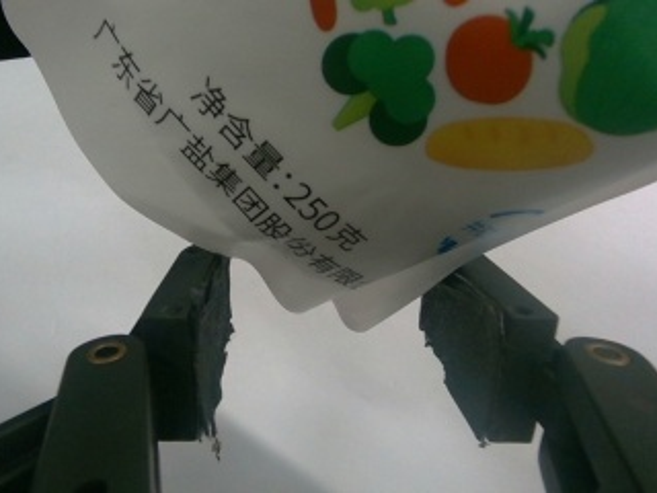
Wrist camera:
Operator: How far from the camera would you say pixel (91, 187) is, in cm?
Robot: 22.9 centimeters.
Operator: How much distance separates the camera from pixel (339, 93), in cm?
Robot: 6.0 centimeters.
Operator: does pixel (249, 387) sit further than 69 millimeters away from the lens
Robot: Yes.
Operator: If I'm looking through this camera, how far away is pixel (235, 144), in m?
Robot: 0.066 meters.
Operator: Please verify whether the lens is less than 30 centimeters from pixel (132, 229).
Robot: Yes.
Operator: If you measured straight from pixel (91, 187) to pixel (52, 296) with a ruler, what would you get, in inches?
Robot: 3.2 inches.
